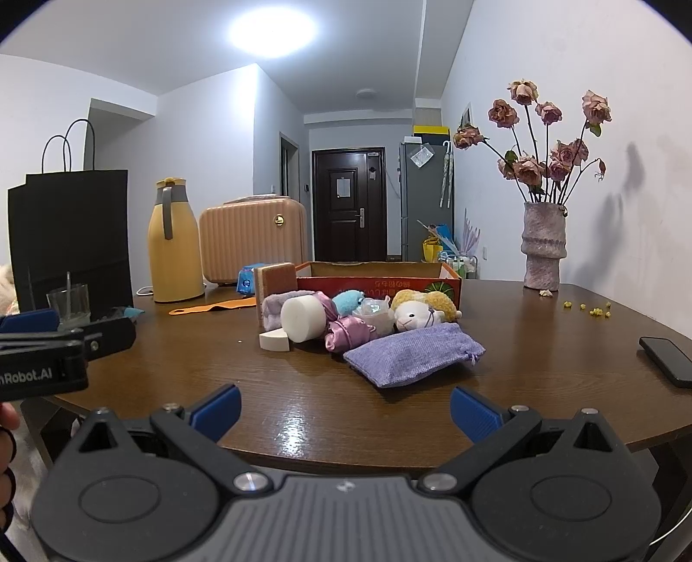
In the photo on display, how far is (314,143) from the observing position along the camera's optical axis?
14.912 feet

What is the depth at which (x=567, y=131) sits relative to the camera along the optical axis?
76.2 centimetres

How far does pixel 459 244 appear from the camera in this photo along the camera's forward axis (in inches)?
109.83

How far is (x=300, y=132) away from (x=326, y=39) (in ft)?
6.693

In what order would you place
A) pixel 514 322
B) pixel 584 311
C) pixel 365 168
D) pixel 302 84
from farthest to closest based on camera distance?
1. pixel 365 168
2. pixel 302 84
3. pixel 584 311
4. pixel 514 322

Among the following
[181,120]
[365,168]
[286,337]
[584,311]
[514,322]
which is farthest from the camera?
[365,168]

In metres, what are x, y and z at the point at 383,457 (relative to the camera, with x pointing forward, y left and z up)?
(0.210, -0.026, -0.102)

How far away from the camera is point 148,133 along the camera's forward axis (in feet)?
8.922

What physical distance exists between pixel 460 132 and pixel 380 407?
63.1cm

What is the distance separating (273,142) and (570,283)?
3.314 m

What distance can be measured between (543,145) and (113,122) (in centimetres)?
443.4

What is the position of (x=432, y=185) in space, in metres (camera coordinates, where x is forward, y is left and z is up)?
(2.985, -0.855, 1.279)

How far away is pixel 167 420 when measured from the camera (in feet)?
0.251

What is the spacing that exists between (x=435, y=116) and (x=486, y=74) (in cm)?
204.2

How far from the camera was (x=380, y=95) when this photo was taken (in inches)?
137.63

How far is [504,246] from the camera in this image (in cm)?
160.4

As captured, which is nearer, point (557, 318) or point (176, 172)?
point (557, 318)

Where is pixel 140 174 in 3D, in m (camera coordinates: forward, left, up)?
(2.842, 2.328, 1.563)

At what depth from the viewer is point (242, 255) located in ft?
2.724

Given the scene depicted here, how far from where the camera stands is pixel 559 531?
36mm

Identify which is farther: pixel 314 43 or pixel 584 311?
pixel 314 43

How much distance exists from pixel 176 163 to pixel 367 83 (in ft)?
7.815

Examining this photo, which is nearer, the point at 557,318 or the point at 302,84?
the point at 557,318
